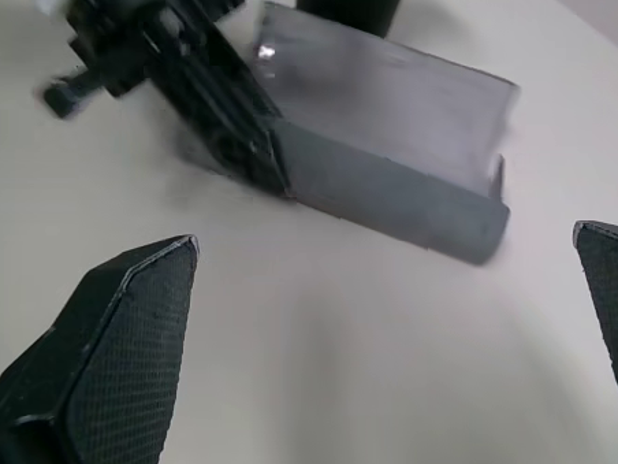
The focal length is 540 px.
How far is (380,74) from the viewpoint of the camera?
0.302 metres

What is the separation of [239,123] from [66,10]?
75mm

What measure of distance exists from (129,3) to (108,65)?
0.075ft

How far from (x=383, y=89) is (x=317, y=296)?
139 mm

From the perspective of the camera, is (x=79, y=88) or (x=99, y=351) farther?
(x=79, y=88)

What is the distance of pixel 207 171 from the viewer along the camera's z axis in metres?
0.256

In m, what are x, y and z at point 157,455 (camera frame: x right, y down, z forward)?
(-0.022, 0.032, 0.080)

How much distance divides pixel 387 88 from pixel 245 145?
0.371 feet

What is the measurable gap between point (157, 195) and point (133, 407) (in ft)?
0.586

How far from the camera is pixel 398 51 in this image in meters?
0.297

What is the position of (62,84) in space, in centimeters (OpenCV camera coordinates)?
(-8.6, -5.1, 18.9)

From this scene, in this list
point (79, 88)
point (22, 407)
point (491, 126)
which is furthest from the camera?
point (491, 126)

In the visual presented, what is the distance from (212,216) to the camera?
239 millimetres

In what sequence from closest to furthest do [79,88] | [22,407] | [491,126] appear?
[22,407]
[79,88]
[491,126]

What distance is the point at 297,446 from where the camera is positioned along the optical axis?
0.181 m

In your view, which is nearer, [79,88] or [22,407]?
[22,407]

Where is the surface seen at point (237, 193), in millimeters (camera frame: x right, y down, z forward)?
(-33, -18, 252)

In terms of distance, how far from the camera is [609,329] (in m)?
0.088

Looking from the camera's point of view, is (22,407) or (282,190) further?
(282,190)

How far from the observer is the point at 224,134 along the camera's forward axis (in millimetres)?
225

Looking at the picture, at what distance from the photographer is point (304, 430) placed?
0.185 metres

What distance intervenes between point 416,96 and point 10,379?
0.273 m

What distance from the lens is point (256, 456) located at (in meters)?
0.177
